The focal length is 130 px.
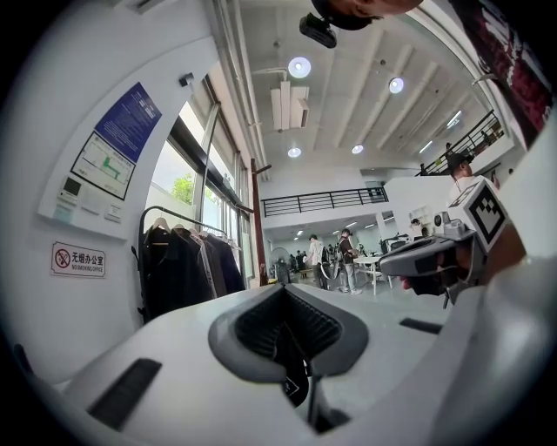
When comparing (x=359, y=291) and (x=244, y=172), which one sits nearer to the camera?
(x=359, y=291)

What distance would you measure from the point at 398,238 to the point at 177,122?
6.63 m

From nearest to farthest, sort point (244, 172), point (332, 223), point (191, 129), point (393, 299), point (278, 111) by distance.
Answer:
point (191, 129), point (393, 299), point (278, 111), point (244, 172), point (332, 223)

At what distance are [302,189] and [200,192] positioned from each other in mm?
4534

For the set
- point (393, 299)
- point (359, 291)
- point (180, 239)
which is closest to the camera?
point (180, 239)

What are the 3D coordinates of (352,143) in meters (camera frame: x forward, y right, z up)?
(5.385, 3.544, 3.844)

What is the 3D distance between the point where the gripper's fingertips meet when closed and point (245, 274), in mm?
3239

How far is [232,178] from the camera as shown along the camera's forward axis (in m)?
3.40

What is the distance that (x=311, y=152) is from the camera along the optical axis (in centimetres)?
580.4

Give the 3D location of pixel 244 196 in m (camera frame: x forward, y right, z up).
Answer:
(4.240, -1.206, 0.847)

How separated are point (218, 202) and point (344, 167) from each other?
5827 millimetres

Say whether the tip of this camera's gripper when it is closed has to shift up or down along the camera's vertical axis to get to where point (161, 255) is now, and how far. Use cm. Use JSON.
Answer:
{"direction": "down", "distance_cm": 11.7}

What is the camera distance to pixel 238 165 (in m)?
3.77

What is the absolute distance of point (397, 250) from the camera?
15.7 cm

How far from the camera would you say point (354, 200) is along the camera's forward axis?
5361 millimetres

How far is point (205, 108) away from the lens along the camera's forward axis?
1.86 metres

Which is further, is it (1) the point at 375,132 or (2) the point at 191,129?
(1) the point at 375,132

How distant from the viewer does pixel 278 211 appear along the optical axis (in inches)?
211.83

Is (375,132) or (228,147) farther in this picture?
(375,132)

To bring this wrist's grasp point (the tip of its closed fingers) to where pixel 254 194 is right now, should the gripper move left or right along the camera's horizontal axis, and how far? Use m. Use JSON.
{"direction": "left", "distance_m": 0.130}

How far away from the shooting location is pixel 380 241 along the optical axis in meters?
4.84

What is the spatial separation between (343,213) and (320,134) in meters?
3.54

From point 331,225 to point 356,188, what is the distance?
2.09 m

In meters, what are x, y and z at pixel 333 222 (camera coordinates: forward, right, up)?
(5.387, 2.285, -0.033)

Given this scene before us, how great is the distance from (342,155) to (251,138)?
4.56m

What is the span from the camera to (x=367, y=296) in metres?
2.25

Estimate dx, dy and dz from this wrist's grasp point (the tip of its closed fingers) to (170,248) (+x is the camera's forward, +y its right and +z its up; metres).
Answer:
(0.431, -0.562, -0.082)
